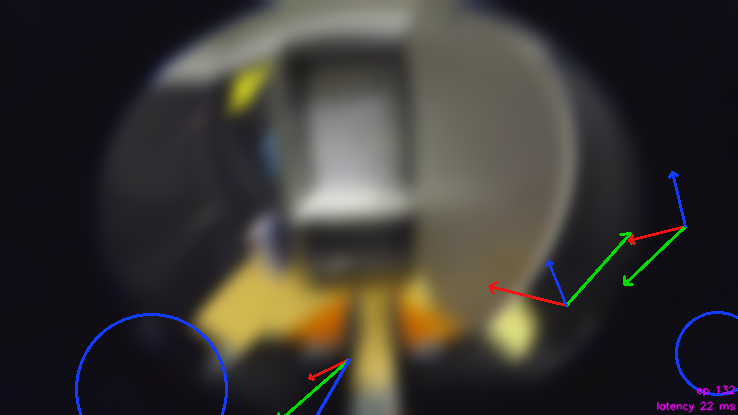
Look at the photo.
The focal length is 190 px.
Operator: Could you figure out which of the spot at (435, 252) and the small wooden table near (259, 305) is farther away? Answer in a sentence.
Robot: Between the spot at (435, 252) and the small wooden table near (259, 305), the object deeper in the scene is the small wooden table near (259, 305).
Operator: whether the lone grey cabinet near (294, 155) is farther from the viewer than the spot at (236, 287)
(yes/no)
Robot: no
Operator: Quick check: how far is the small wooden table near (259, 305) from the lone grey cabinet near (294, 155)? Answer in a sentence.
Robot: distance from the small wooden table near (259, 305) to the lone grey cabinet near (294, 155) is roughly 0.583 m
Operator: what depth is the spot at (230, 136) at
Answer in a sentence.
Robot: Along the camera's viewing axis, the spot at (230, 136) is 0.713 m out.
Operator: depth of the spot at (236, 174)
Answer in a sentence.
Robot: The z-distance from the camera to the spot at (236, 174) is 0.786 m.
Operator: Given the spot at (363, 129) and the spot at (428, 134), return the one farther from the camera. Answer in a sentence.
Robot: Of the spot at (363, 129) and the spot at (428, 134), the one sitting further away is the spot at (363, 129).
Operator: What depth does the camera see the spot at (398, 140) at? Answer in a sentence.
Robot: In this image, the depth of the spot at (398, 140) is roughly 0.655 m.
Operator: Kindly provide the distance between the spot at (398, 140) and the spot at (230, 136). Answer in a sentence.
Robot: In the real scene, the spot at (398, 140) and the spot at (230, 136) are separated by 0.884 m, point to point.
